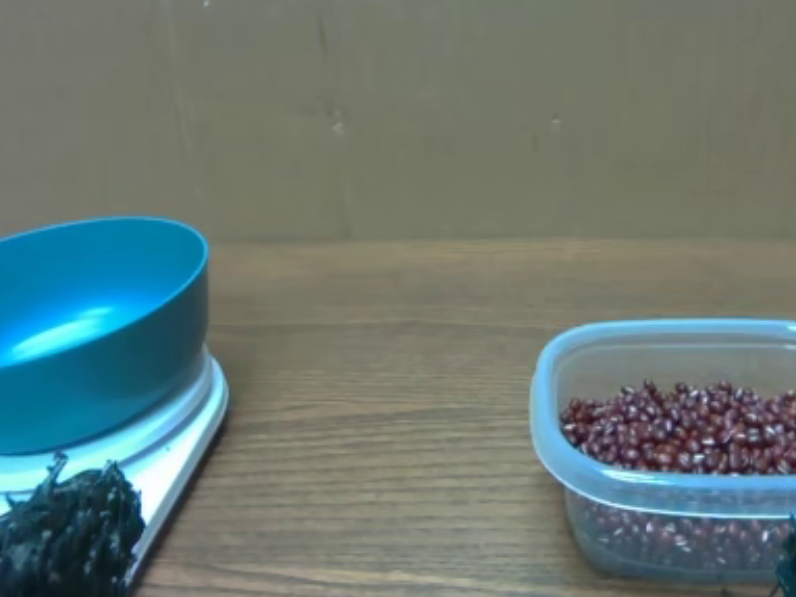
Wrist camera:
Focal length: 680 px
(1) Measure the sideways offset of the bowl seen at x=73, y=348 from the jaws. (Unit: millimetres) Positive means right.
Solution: -176
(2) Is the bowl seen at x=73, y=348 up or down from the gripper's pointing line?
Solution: down
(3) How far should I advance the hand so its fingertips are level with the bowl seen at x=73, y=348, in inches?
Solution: 7.0
